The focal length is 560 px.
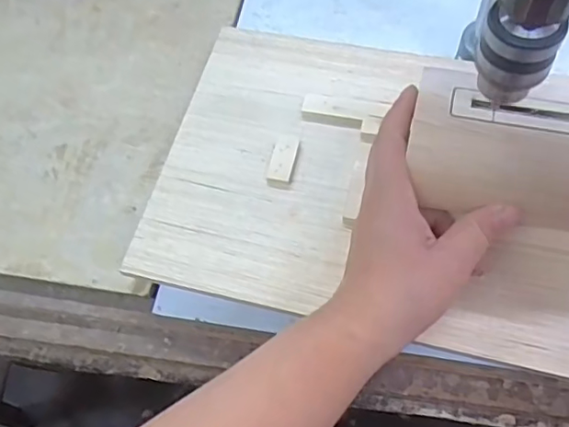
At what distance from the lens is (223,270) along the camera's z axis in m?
0.349

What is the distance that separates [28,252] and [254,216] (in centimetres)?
16.3

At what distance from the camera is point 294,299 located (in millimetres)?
339

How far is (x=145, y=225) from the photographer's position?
1.210 feet

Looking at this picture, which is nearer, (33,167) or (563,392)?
(563,392)

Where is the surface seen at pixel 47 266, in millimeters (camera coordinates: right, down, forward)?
(-164, 37, 391)

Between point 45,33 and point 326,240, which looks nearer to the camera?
point 326,240

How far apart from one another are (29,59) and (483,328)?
0.408 meters

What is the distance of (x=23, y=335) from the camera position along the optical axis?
0.392 meters

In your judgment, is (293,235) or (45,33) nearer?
(293,235)

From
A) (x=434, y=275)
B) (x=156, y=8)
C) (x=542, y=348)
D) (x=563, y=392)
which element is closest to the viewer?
(x=434, y=275)

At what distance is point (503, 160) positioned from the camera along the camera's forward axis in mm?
288

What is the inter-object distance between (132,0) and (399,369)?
0.382 metres

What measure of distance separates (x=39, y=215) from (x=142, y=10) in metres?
0.205

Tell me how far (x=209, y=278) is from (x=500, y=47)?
210 millimetres

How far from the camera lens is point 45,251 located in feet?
1.293

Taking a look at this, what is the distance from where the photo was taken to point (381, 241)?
28.1 centimetres

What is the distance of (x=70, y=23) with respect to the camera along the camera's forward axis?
0.489 m

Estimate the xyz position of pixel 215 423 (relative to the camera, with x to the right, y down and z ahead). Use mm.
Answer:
(-31, 94, 250)

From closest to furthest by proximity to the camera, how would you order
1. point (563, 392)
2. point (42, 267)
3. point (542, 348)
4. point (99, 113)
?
point (542, 348), point (563, 392), point (42, 267), point (99, 113)

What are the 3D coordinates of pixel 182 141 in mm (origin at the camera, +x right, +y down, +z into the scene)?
(-72, -51, 397)

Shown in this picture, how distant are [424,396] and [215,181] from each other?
195mm

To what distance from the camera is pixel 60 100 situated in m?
0.450
